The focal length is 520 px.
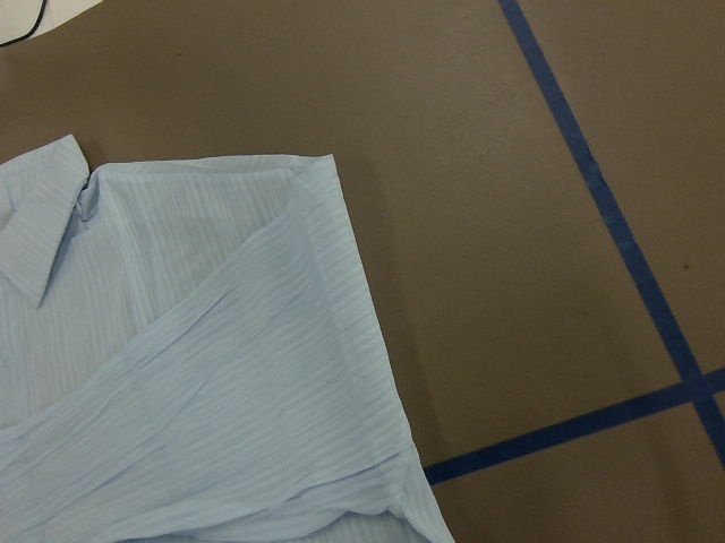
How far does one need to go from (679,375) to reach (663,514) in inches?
2.65

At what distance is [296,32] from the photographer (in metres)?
0.355

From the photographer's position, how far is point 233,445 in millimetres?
308

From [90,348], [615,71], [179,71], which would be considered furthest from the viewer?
[179,71]

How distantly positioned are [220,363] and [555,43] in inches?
10.93

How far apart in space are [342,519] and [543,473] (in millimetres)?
110

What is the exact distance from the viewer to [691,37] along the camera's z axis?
0.288 meters

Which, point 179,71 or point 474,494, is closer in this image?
point 474,494

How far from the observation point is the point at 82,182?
36.6 centimetres

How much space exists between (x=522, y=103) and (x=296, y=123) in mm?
142

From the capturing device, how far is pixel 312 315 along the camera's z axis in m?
0.308

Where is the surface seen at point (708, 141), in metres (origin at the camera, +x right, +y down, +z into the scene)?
(0.182, -0.068, 0.276)

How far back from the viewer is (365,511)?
27.8cm

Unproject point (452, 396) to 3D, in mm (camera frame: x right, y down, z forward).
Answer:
(48, 69, 285)

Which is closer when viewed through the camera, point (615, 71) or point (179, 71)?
point (615, 71)

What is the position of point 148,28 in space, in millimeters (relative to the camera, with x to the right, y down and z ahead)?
(-160, -180, 389)

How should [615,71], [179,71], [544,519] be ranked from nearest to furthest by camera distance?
[544,519], [615,71], [179,71]

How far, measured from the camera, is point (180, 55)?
1.236 feet

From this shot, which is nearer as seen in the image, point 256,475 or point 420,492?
point 420,492

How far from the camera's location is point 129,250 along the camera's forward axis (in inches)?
13.97

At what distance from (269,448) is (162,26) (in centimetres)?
31.0

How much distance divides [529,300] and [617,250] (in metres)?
0.053

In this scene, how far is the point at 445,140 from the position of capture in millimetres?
314
